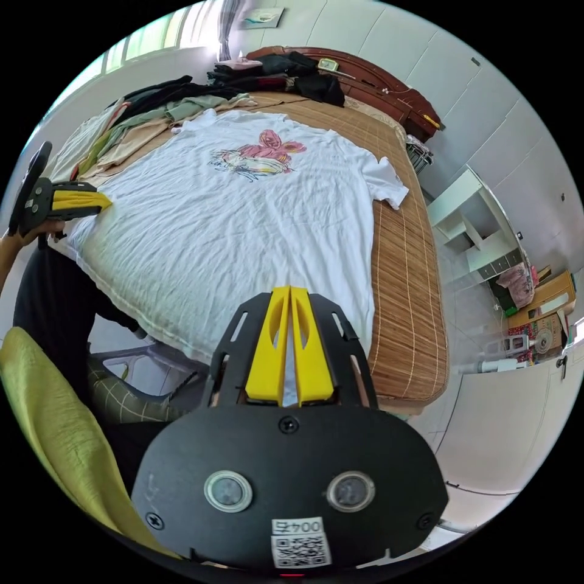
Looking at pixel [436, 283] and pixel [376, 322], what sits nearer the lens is pixel [376, 322].
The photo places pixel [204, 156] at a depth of 11.2 in.
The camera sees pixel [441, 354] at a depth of 8.9 in.
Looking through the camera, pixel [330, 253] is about 9.8 in away.
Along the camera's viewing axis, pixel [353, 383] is 2.4 in out.
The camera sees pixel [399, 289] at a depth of 10.3 in.
